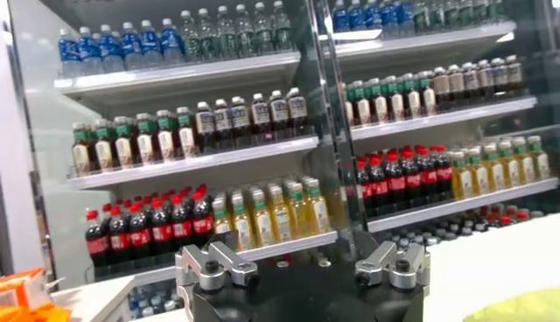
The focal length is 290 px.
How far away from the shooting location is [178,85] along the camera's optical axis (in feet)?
3.90

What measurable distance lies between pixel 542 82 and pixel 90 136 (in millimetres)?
1830

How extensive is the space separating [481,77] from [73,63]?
1634mm

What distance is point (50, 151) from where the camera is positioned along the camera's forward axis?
0.94 m

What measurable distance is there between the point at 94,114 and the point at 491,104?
173.8 cm

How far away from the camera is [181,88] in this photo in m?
1.25

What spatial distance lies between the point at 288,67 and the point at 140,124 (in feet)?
2.03

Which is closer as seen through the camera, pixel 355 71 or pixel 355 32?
pixel 355 32

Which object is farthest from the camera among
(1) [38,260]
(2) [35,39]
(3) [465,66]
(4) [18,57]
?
(1) [38,260]

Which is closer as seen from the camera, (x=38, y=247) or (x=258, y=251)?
(x=258, y=251)

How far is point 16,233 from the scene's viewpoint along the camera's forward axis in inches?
61.14

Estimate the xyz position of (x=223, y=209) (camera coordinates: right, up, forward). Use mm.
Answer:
(-211, -172, 1048)

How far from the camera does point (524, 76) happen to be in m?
1.26

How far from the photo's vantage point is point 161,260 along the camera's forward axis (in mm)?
1010

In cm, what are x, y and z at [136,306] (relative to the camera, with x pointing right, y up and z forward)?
(-55.7, -55.3, 109.2)

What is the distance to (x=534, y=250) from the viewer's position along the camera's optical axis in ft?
1.64

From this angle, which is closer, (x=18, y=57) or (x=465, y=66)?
(x=18, y=57)

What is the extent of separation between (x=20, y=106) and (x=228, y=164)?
0.76 metres

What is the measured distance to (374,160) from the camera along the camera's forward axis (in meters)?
1.16

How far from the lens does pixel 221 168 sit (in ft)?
4.44

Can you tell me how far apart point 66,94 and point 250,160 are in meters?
0.77

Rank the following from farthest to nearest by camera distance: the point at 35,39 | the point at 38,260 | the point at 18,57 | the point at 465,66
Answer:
the point at 38,260 > the point at 465,66 > the point at 35,39 > the point at 18,57

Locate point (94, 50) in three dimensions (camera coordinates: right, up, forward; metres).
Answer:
(-0.681, 0.408, 1.039)
